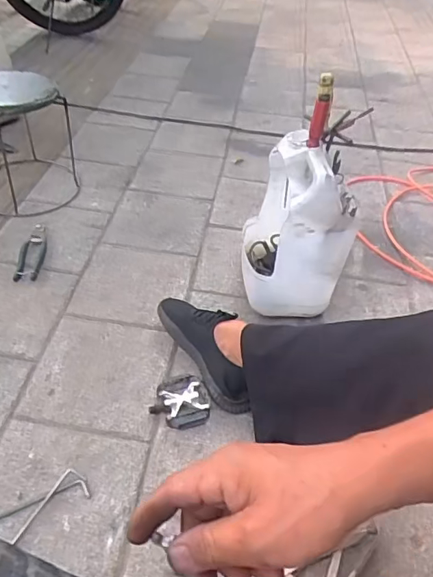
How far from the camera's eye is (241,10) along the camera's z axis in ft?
7.606

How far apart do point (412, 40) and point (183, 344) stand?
2289 mm

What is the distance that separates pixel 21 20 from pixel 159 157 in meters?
1.187

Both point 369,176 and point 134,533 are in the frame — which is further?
point 369,176

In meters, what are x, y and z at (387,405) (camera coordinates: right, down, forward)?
(0.200, 0.137, 0.580)

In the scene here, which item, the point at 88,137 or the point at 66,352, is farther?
the point at 88,137

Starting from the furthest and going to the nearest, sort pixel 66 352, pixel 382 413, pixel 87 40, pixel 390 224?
pixel 87 40
pixel 390 224
pixel 66 352
pixel 382 413

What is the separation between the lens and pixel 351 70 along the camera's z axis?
2126 millimetres

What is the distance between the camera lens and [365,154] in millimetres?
1600

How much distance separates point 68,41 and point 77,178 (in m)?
0.967

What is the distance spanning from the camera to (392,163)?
62.16 inches

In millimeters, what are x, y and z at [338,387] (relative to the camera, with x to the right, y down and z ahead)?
(149, 121, 604)

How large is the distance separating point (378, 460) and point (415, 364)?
30.0 centimetres

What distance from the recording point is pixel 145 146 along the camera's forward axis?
1.468 metres

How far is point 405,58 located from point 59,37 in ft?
4.953

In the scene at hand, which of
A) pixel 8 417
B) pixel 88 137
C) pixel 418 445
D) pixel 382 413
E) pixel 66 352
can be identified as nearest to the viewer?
pixel 418 445

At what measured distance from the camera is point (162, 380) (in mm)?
905

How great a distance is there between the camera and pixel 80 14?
2094mm

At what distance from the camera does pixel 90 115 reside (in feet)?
5.260

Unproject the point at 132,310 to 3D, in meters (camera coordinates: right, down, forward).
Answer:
(-0.178, 0.047, 1.036)

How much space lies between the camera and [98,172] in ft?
4.495

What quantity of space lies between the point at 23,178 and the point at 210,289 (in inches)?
25.03
